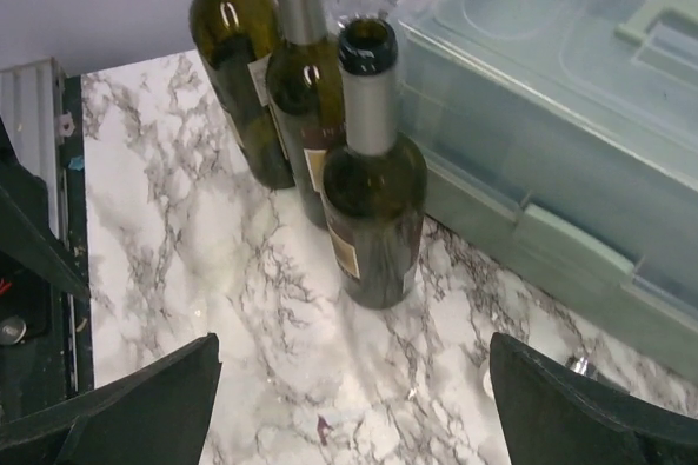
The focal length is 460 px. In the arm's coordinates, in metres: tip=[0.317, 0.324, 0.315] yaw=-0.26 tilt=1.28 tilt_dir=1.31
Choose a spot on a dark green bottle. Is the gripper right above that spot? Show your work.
Dark green bottle: pixel (303, 71)
Spot straight below the gripper: (367, 437)
Error right in the picture ≈ -0.040 m
Error up in the picture ≈ 0.220 m
Picture right, in the arm's axes = (cos(yaw), sin(yaw)) = (cos(-0.26), sin(-0.26)) = (0.966, -0.257)
Picture up, in the arm's axes = (-sin(yaw), cos(yaw)) = (0.257, 0.966)
Move = error right · picture right + error up · picture up = -0.040 · (0.966, -0.257) + 0.220 · (0.257, 0.966) = (0.018, 0.223) m
Target = tip + move = (0.317, 0.324) + (0.018, 0.223) = (0.335, 0.547) m
Length of the move = √(0.018² + 0.223²) = 0.224 m
Lined up (within 0.02 m)? 0.224 ≥ 0.02, so no
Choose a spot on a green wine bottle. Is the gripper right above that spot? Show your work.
Green wine bottle: pixel (373, 175)
Spot straight below the gripper: (367, 437)
Error right in the picture ≈ 0.008 m
Error up in the picture ≈ 0.130 m
Picture right, in the arm's axes = (cos(yaw), sin(yaw)) = (cos(-0.26), sin(-0.26)) = (0.966, -0.257)
Picture up, in the arm's axes = (-sin(yaw), cos(yaw)) = (0.257, 0.966)
Move = error right · picture right + error up · picture up = 0.008 · (0.966, -0.257) + 0.130 · (0.257, 0.966) = (0.041, 0.124) m
Target = tip + move = (0.317, 0.324) + (0.041, 0.124) = (0.358, 0.448) m
Length of the move = √(0.041² + 0.124²) = 0.131 m
Lined up (within 0.02 m)? 0.131 ≥ 0.02, so no
